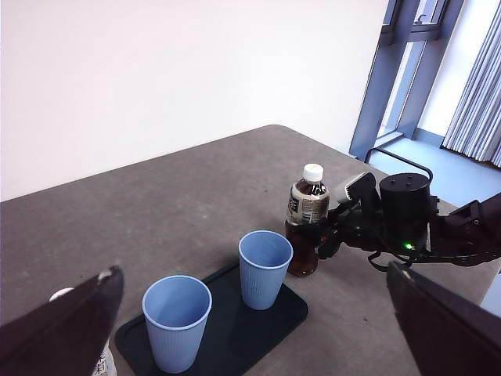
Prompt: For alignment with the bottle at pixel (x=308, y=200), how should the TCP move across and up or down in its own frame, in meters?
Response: You'd move 0.081 meters to the right and 0.141 meters down.

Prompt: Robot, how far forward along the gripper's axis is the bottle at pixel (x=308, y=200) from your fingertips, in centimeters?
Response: 41.1 centimeters along the approach axis.

